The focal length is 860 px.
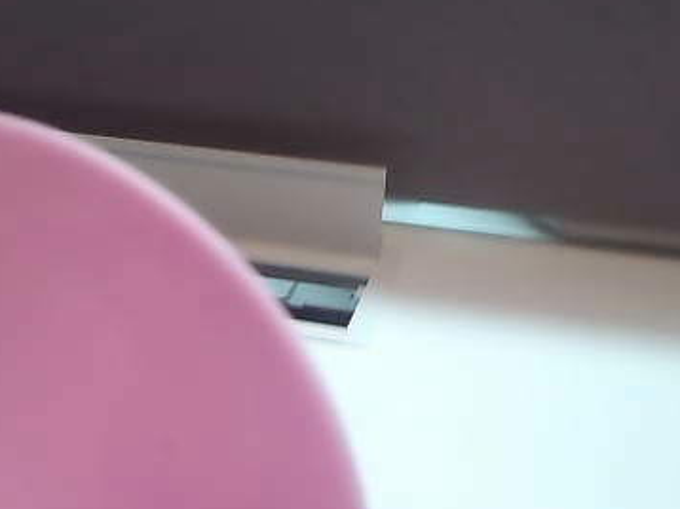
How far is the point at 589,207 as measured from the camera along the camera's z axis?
0.543 meters

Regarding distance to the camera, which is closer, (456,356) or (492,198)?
(456,356)

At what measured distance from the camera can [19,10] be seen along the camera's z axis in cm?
54.3

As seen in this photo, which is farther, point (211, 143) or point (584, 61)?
point (211, 143)

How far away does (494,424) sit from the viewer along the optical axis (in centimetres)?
39.5

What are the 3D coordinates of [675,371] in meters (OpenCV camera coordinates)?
(0.169, 0.059, 0.442)

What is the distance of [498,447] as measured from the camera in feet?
1.250

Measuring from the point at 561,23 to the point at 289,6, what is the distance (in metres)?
0.152

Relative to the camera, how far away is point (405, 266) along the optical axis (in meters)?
0.540

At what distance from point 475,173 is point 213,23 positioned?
0.183m

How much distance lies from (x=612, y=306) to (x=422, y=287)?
4.24 inches

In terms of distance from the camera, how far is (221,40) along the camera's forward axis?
530 millimetres

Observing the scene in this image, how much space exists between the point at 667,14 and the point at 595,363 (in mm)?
190

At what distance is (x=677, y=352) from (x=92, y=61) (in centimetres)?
38.6

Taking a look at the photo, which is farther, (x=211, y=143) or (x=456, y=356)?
(x=211, y=143)

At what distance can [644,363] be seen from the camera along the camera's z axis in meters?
0.448

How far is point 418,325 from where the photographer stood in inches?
18.68

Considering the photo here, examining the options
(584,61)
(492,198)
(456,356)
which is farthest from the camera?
(492,198)

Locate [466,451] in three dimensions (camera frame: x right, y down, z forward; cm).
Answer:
(5.6, 8.6, 37.7)

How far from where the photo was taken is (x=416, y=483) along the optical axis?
0.356m

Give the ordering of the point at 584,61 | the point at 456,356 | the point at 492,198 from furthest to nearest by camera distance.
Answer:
the point at 492,198 > the point at 584,61 > the point at 456,356

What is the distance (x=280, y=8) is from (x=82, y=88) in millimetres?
144

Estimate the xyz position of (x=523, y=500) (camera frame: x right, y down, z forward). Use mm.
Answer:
(75, 100, 349)
